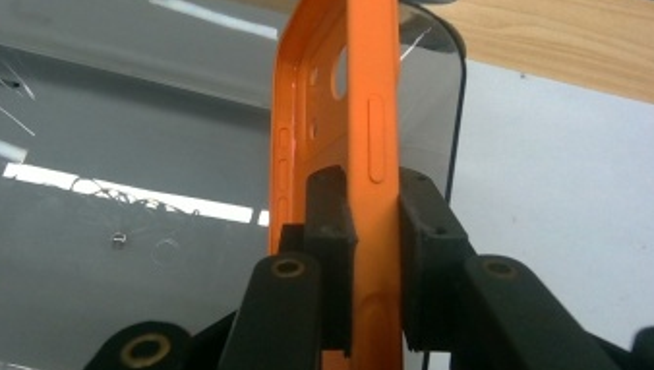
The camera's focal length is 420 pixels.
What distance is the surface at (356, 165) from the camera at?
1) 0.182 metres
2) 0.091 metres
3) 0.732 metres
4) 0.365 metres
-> 2
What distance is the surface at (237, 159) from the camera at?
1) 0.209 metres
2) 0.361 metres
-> 1
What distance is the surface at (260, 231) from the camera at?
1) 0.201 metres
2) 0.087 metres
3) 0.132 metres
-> 1
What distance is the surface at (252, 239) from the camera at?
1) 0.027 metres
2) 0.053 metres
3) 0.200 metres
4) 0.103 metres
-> 3
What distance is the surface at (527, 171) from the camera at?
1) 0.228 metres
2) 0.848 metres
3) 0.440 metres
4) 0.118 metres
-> 1
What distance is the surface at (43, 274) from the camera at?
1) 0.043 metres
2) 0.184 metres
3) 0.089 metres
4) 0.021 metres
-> 2
